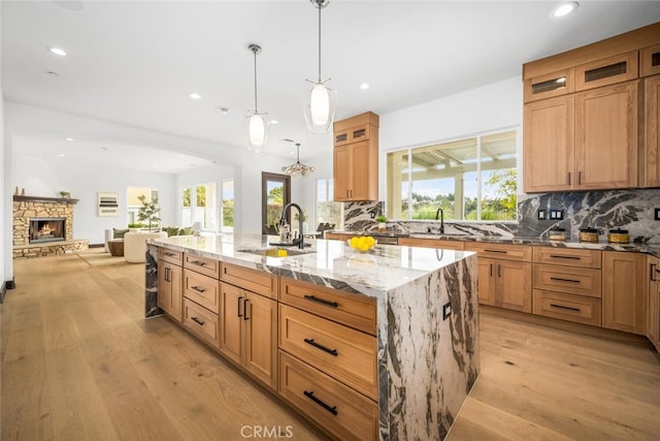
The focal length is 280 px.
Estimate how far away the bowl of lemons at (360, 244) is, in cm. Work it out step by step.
Endpoints: (347, 243), (376, 243)
Real size ≈ 20.0 cm
Apparent size = 376 − 347 = 29 px
Depth = focal length × real size / apparent size = 280 × 20.0 / 29 = 193.1 cm
